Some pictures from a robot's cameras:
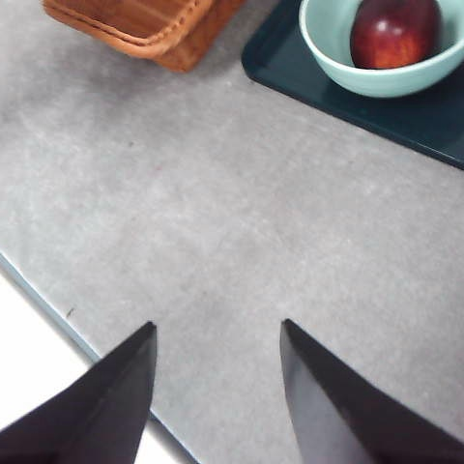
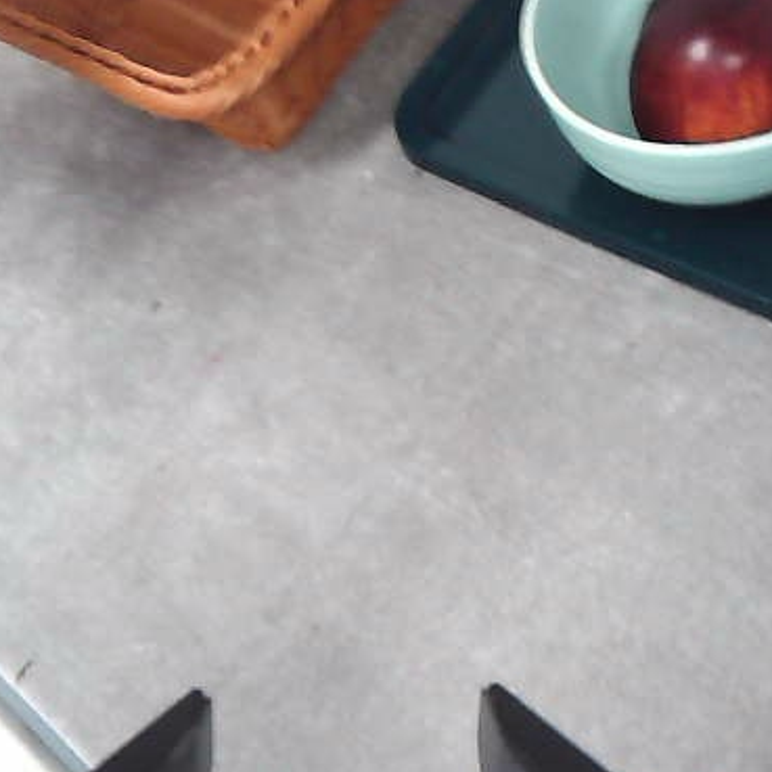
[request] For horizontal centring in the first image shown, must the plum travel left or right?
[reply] left
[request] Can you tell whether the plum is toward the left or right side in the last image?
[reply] right
